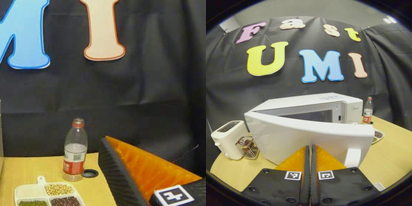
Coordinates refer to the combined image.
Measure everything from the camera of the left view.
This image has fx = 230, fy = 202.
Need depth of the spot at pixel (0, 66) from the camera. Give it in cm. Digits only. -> 68.3
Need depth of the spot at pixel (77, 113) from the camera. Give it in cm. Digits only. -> 80.6
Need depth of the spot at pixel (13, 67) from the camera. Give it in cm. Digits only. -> 70.0
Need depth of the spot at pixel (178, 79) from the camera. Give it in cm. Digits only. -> 87.6
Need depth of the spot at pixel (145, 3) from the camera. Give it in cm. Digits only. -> 82.0
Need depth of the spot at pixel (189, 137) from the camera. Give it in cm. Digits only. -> 90.1
